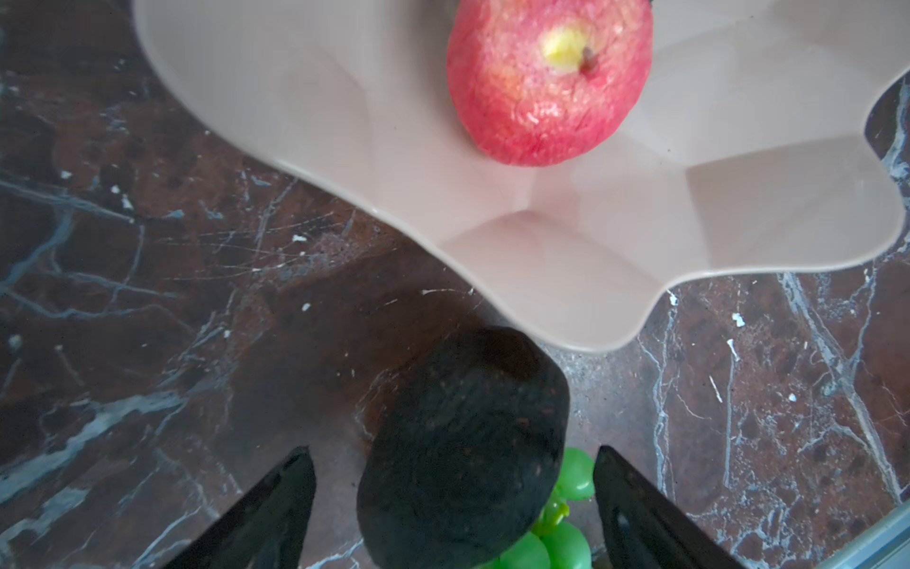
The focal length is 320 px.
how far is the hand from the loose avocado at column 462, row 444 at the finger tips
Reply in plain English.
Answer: The loose avocado at column 462, row 444 sits 1.2 centimeters from the gripper's fingertips.
